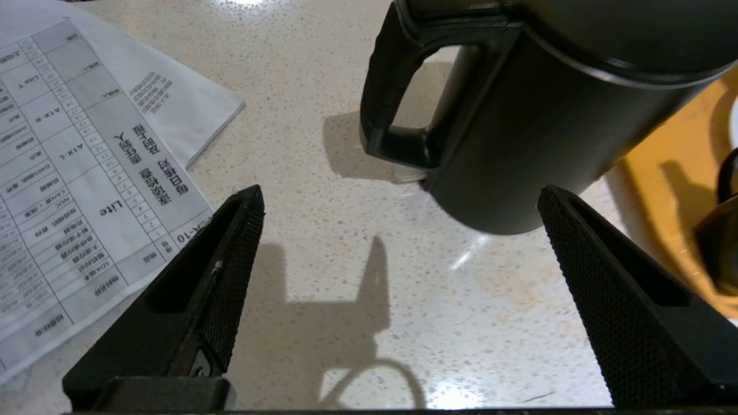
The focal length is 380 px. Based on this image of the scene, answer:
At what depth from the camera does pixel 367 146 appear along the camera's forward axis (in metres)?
0.243

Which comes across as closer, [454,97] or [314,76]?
[454,97]

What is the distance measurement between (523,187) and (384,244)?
0.379ft

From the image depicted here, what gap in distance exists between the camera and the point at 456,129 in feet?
0.777

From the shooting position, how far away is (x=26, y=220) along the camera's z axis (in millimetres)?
291

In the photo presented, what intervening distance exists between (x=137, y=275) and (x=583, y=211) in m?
0.296

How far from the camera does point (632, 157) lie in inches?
12.14

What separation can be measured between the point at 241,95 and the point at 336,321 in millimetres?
223

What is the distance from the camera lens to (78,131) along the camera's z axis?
32.1 centimetres

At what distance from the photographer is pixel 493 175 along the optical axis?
0.242 m

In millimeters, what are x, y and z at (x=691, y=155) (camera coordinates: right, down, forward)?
(301, -51, 341)

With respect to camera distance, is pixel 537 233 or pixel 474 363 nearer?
pixel 474 363

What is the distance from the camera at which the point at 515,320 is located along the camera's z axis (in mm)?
285

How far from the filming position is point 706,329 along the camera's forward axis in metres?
0.067

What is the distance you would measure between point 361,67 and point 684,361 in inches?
13.83

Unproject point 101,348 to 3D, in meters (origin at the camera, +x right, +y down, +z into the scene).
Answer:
(-0.047, 0.024, 0.065)

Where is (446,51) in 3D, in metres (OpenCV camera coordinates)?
(0.081, -0.161, 0.376)

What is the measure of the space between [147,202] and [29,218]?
8.8 cm

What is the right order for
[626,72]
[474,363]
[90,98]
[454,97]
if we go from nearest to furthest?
[626,72] → [454,97] → [474,363] → [90,98]

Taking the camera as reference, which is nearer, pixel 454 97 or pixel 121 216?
pixel 454 97

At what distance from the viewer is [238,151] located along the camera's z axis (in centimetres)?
32.7

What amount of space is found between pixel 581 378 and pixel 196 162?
1.152 feet

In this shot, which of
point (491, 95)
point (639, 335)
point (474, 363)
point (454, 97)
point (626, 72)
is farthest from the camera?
point (474, 363)
